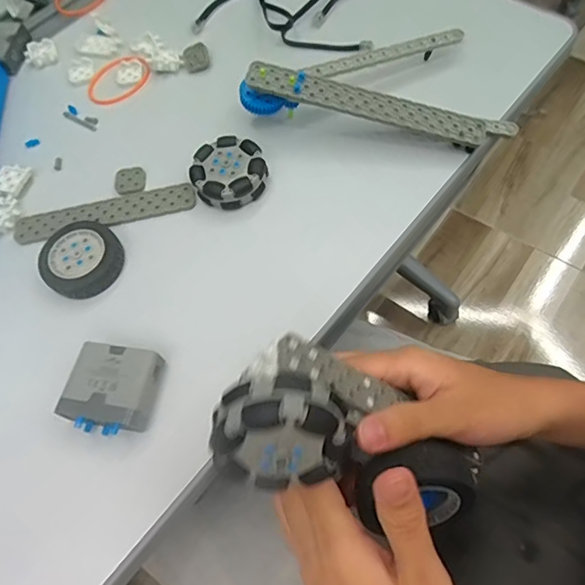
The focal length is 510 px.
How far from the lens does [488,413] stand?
0.893 ft

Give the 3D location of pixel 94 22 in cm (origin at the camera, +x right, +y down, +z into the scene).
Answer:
(-20.6, -28.1, 53.0)

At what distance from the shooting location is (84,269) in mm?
393

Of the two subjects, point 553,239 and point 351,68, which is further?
point 553,239

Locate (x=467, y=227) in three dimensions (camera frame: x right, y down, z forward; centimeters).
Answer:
(38.7, -14.4, 109.5)

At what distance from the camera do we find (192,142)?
17.76 inches

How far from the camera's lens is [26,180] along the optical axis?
45.4 centimetres

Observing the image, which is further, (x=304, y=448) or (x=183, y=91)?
(x=183, y=91)

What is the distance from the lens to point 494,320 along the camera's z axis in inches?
38.81

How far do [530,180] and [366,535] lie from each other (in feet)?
3.636

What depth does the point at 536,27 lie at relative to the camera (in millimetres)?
495

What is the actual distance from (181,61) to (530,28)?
1.171ft

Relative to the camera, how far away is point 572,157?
112.0cm

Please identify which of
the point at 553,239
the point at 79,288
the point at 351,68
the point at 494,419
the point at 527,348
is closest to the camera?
the point at 494,419

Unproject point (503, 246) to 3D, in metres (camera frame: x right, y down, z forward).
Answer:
(0.457, -0.098, 1.067)

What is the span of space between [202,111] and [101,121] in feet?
0.321

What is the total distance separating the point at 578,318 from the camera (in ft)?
3.213

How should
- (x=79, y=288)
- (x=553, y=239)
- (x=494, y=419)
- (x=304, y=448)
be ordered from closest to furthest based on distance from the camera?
(x=304, y=448)
(x=494, y=419)
(x=79, y=288)
(x=553, y=239)

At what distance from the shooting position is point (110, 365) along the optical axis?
34.8 centimetres

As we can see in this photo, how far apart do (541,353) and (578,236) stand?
0.284 meters

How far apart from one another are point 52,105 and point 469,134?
1.292 feet

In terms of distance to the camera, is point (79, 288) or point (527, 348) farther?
point (527, 348)

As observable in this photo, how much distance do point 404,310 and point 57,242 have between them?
0.834 metres
